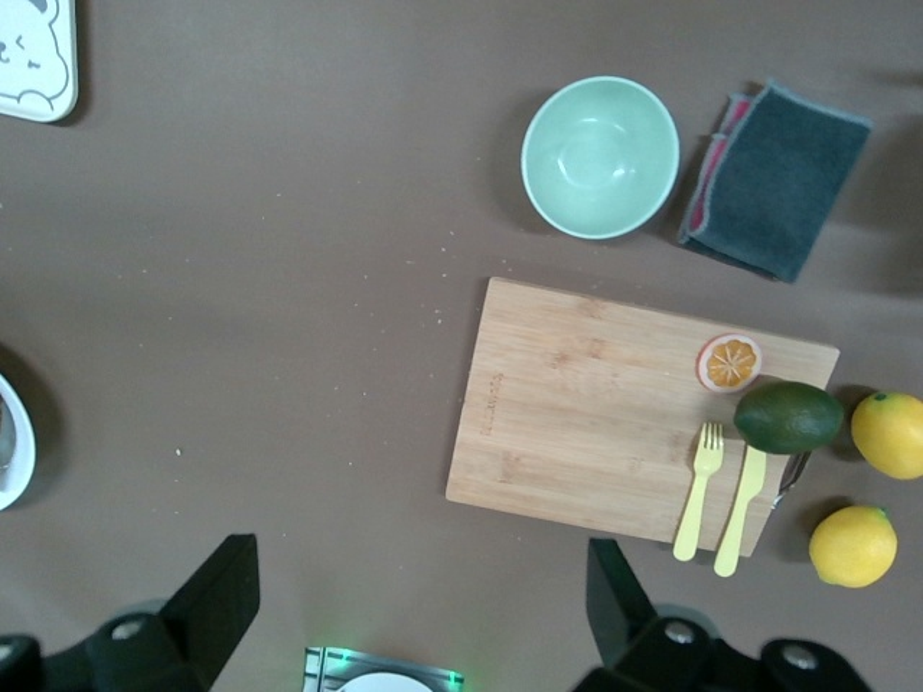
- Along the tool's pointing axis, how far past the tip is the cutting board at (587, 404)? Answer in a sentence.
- The forward offset of the cutting board at (587, 404) from the gripper's fingertips along the gripper's pointing direction is 37.1 centimetres.
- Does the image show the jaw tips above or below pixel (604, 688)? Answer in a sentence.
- In the image, the jaw tips are above pixel (604, 688).
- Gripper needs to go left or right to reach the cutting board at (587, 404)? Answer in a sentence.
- The side of the gripper that the cutting board at (587, 404) is on is the right.
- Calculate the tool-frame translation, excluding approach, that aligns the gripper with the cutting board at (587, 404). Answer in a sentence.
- The alignment correction needed for the cutting board at (587, 404) in the gripper frame is 13.2 centimetres right and 3.7 centimetres down.
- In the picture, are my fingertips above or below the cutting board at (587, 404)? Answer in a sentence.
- The fingertips appear below the cutting board at (587, 404) in the picture.
